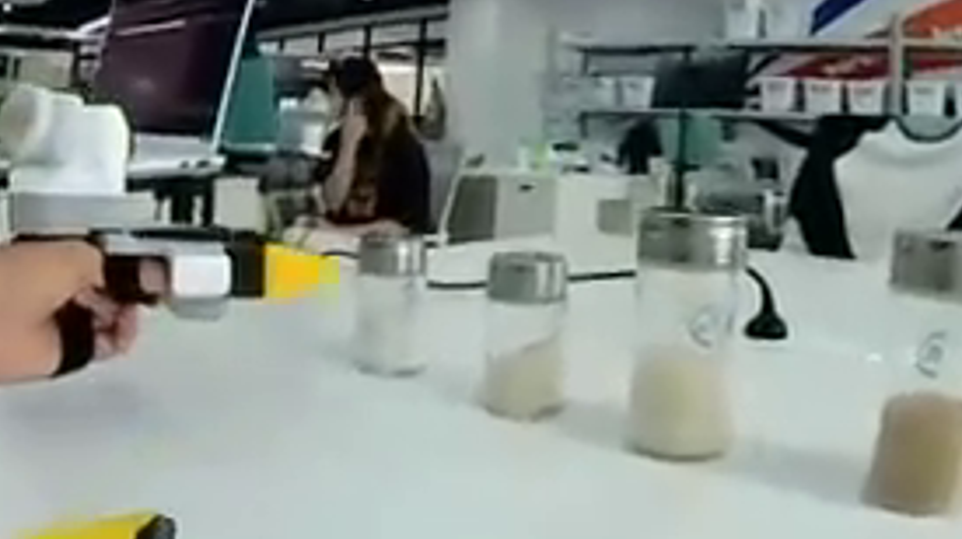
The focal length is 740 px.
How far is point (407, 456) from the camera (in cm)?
33.8
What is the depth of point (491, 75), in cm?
627.7
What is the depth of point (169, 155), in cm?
77.8
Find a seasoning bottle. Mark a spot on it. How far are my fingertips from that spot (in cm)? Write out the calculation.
Where the fingertips would meet: pixel (644, 499), depth ≈ 12.8 cm
Seasoning bottle: pixel (687, 253), depth ≈ 34.1 cm
Ahead = object depth − fingertip depth = 34.1 − 12.8 = 21.3 cm
Right of the fingertips ≈ 3.7 cm
Down from the fingertips ≈ -2.9 cm
Straight-line distance = √(ahead² + right² + down²) = √(21.3² + 3.7² + (-2.9)²) = 21.8 cm
